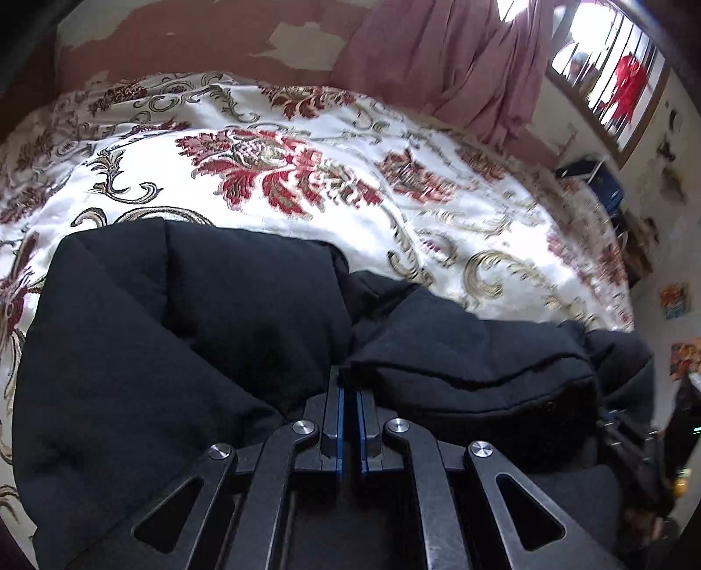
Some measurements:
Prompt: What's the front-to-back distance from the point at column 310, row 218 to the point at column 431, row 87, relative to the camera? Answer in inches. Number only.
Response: 16.2

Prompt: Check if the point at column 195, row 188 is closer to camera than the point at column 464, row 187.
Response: yes

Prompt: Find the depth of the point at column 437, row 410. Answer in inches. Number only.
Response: 3.8

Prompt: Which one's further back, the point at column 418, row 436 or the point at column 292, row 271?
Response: point at column 292, row 271

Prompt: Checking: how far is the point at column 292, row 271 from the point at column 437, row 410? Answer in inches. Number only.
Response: 3.3

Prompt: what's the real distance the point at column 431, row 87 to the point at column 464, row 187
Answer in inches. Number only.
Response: 18.6

